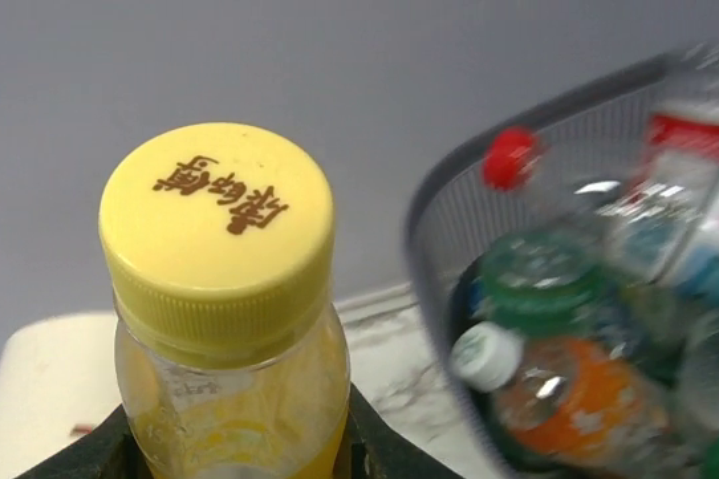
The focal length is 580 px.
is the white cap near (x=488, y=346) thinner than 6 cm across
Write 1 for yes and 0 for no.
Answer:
1
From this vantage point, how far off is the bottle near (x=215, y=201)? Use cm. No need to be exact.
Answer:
About 8 cm
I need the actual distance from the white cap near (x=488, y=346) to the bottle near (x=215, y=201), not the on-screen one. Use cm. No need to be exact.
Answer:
About 23 cm
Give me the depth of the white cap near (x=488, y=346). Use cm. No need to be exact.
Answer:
About 28 cm
